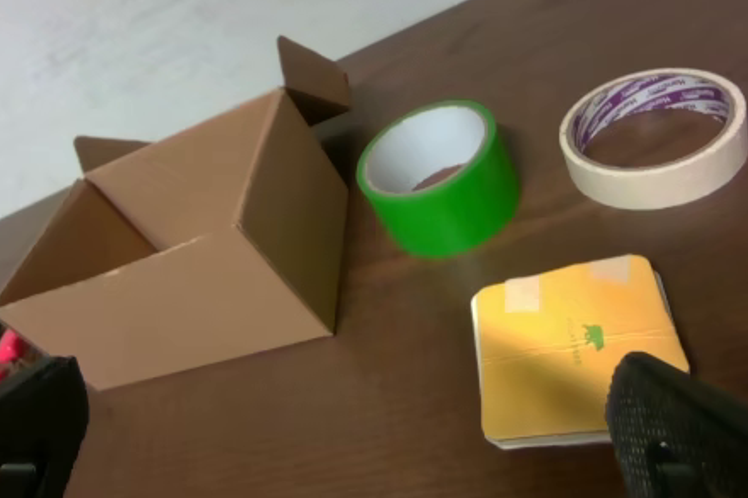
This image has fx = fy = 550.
From the end effector fingertips to the white tape roll at column 651, row 187 it is 0.237 m.
In the gripper's forward direction, the gap from the tips to the green tape roll at column 437, row 191 measures 0.198 m.
Aligning the TCP with the green tape roll at column 437, row 191 requires a shift to the right.
